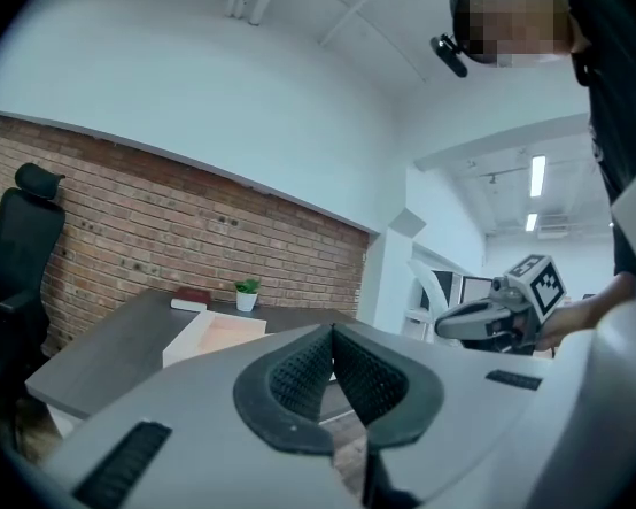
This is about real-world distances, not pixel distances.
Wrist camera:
The spot at pixel 184,297 lies at a distance from the spot at pixel 372,308 of about 125.5 centimeters.
Seen from the camera, the spot at pixel 289,325 lies at a depth of 80.7 centimeters.
From the camera's viewpoint, the closer of the spot at pixel 393,102 and the spot at pixel 481,139 is the spot at pixel 481,139.
The distance from the camera to the spot at pixel 184,297 is 67.9 centimeters.
Seen from the camera, of the spot at pixel 471,331 and the spot at pixel 372,308 the further one is the spot at pixel 372,308.
The spot at pixel 416,214 sits 130.2 centimeters from the camera.
The spot at pixel 289,325 and the spot at pixel 471,331 sit about 76.3 centimeters from each other.
